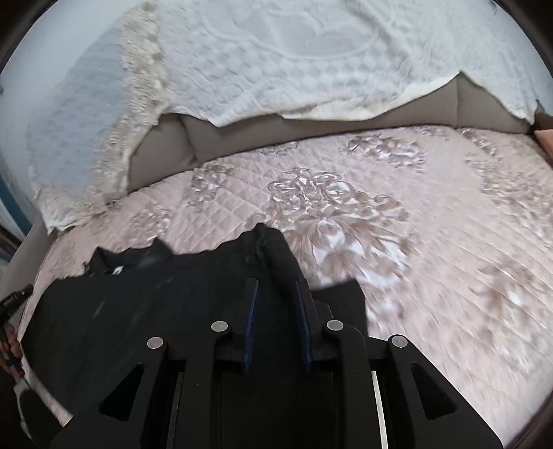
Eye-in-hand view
camera-nearest of the padded headboard @ (311, 128) and the point at (183, 268): point at (183, 268)
camera-nearest of the point at (404, 140) and the point at (131, 330): point at (131, 330)
camera-nearest of the point at (288, 126) and the bed @ (449, 242): bed @ (449, 242)
camera-nearest of the point at (340, 176) and the point at (354, 226): point at (354, 226)
the point at (157, 326) depth from viewpoint (m): 0.165
the bed @ (449, 242) distance from the padded headboard @ (311, 128) (m): 0.314
